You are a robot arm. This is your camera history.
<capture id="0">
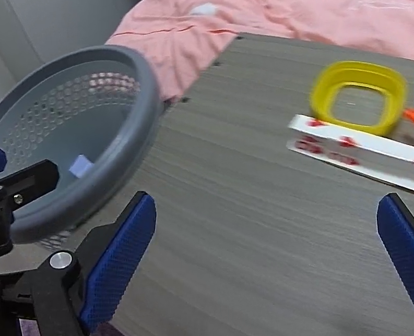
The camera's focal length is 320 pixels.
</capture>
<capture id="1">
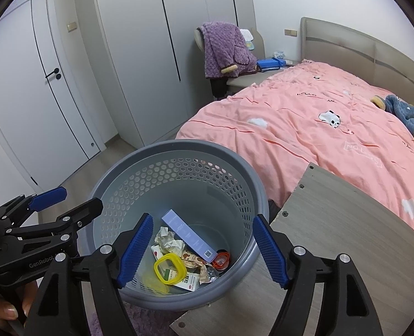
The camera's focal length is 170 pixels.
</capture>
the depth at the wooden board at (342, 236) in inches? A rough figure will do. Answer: 6 in
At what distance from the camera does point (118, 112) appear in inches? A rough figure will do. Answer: 49 in
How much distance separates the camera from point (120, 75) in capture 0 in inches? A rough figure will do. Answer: 15 in
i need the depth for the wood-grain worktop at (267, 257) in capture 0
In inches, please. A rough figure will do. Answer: 8 in
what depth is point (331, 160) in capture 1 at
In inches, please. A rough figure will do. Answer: 14 in
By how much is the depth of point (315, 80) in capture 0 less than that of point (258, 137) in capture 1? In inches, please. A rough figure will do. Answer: 7 in
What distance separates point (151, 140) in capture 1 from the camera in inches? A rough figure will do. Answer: 54 in
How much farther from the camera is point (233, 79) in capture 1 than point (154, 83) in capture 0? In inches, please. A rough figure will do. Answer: 33 in
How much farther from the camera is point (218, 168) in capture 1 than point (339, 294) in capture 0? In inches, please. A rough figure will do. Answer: 5 in
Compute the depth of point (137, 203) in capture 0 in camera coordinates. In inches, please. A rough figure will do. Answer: 4 in
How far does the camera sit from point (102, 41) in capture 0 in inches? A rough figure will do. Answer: 57 in
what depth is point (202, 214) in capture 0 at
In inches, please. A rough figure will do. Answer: 9 in
